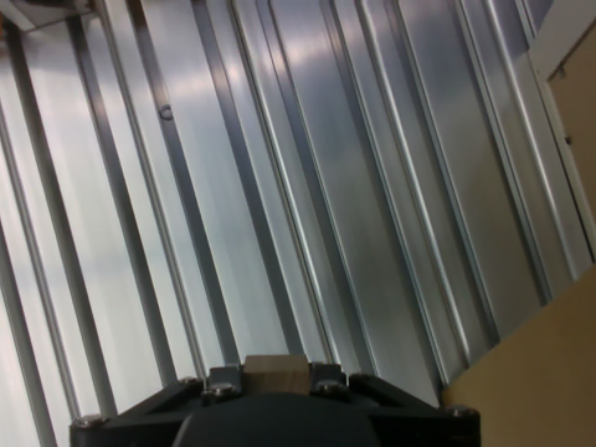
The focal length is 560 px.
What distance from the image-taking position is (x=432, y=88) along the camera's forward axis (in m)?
0.359

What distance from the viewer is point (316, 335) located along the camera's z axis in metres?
0.347

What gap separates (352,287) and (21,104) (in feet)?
0.776

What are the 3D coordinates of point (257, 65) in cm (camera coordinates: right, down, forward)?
(-2.6, -10.1, 35.6)

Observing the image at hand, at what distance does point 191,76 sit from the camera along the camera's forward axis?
35.4 centimetres

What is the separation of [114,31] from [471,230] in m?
0.258

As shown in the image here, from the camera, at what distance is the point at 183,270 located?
0.347 metres

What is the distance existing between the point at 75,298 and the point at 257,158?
14.2cm

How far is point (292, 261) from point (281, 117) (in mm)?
91

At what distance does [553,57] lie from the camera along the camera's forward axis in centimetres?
32.9

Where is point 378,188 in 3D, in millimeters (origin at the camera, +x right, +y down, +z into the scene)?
(50, -22, 354)

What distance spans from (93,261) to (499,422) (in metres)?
0.247

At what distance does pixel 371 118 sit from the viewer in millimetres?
357

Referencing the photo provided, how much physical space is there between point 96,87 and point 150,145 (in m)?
0.051

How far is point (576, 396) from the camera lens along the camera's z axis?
0.755ft

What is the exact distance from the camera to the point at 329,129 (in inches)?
13.99

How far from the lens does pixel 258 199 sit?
0.351m

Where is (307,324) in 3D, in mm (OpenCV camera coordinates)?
(6, 63, 347)
